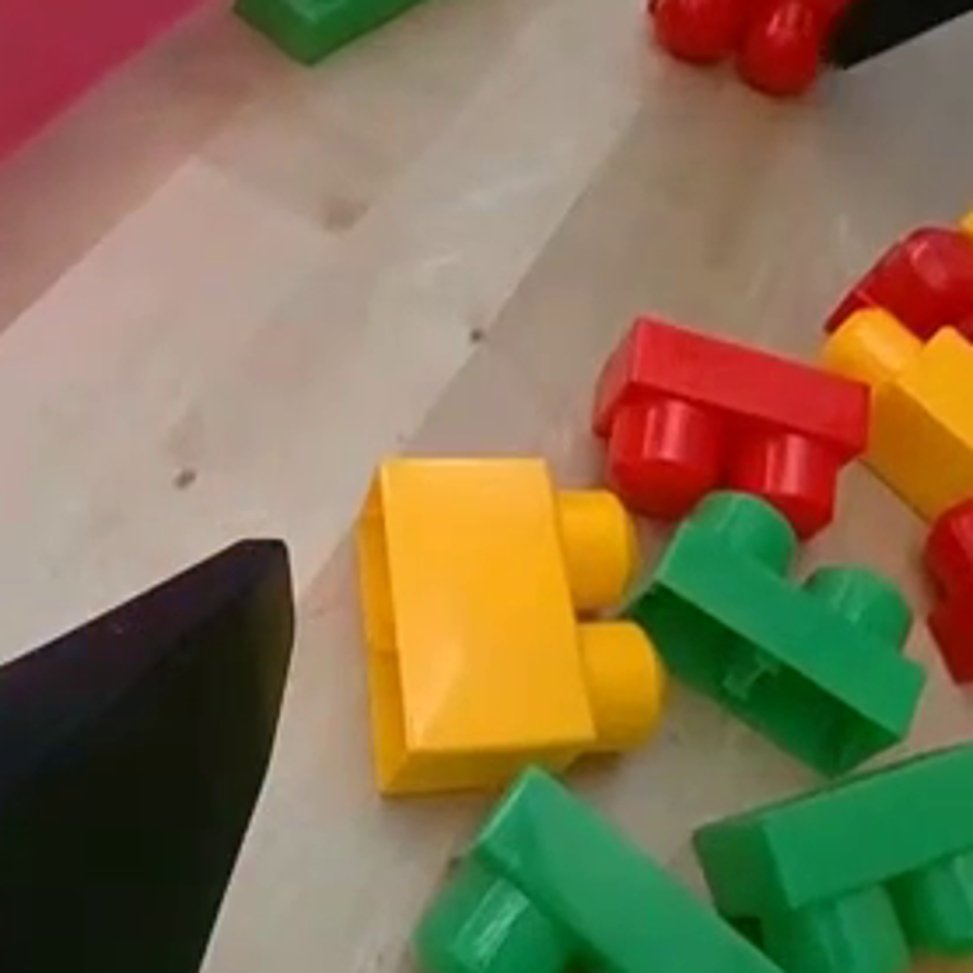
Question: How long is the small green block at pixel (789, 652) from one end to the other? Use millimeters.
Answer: I'd put the small green block at pixel (789, 652) at 64 millimeters.

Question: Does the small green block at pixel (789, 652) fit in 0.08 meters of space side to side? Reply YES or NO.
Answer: YES

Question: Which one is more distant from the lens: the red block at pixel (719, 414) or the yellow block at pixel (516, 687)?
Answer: The red block is more distant.

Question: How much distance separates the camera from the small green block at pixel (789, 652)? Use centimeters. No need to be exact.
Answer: Approximately 25 centimeters.

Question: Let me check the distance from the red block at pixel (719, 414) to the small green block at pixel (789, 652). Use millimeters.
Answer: I'd say 61 millimeters.

